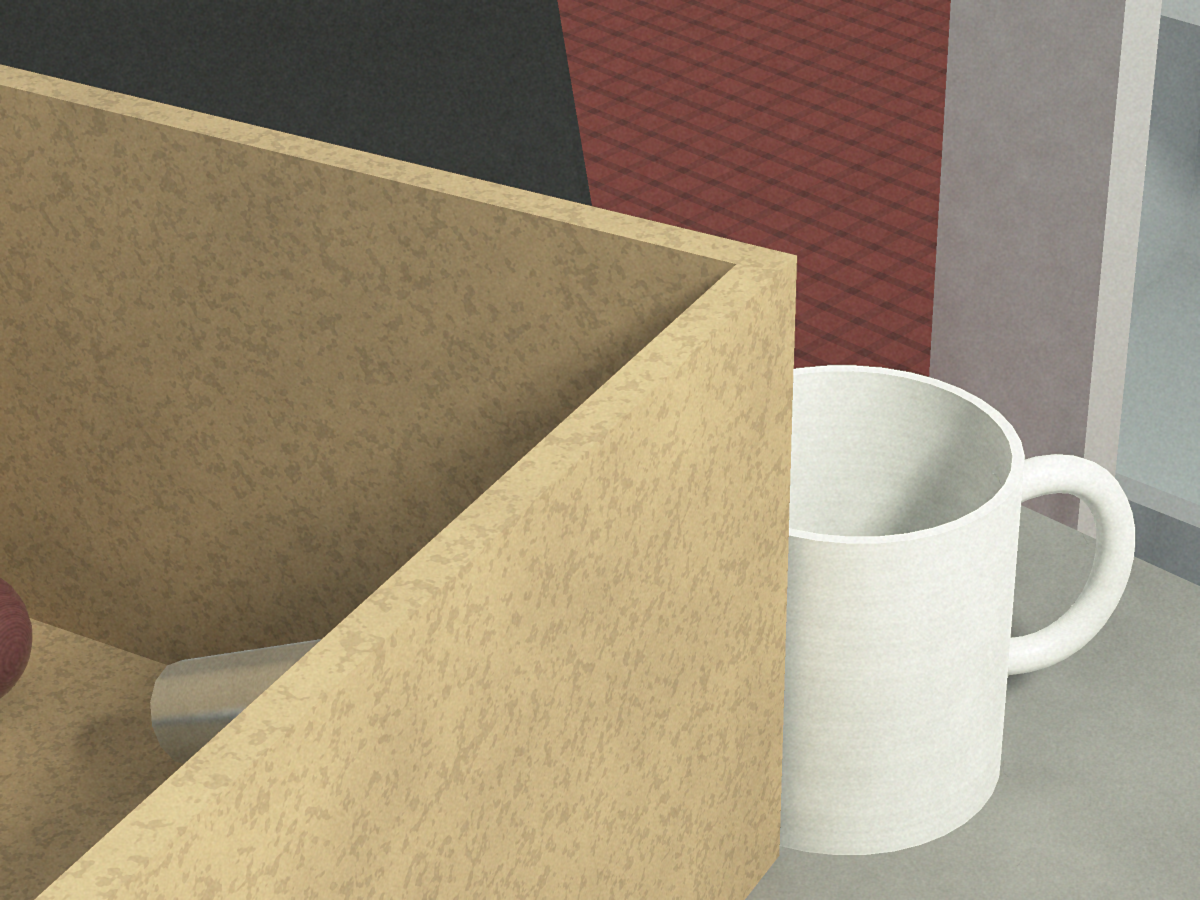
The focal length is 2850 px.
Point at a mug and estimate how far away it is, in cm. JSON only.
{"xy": [913, 603], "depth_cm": 68.3}
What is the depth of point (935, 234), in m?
2.529
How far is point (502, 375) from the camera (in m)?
0.677
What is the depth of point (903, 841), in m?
0.721
